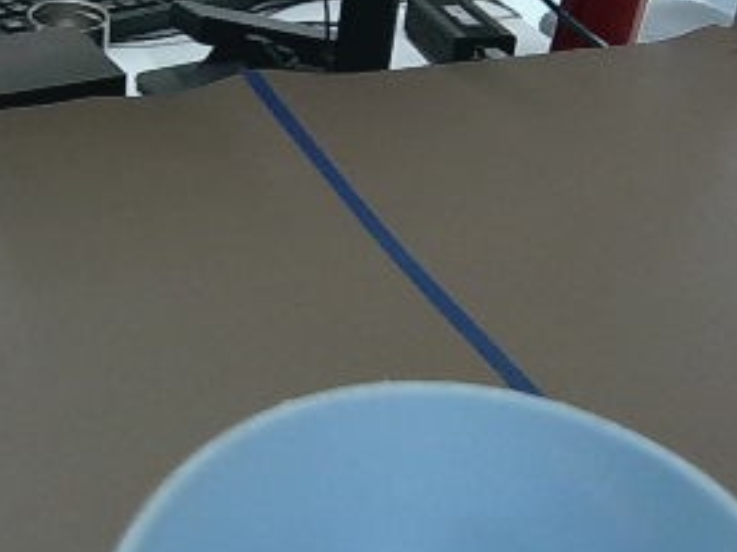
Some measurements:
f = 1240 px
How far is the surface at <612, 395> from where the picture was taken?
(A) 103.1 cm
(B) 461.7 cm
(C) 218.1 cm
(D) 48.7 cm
(D)
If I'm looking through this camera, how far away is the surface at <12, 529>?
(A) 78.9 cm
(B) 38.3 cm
(B)
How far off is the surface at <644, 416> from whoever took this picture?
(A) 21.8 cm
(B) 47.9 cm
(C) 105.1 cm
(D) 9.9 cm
(B)
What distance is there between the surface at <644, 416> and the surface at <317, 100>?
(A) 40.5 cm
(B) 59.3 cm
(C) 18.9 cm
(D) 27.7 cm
(D)
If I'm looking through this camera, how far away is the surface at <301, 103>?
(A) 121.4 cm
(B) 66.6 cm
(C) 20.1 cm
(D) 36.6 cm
(B)
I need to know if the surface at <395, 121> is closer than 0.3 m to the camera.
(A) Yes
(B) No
(B)
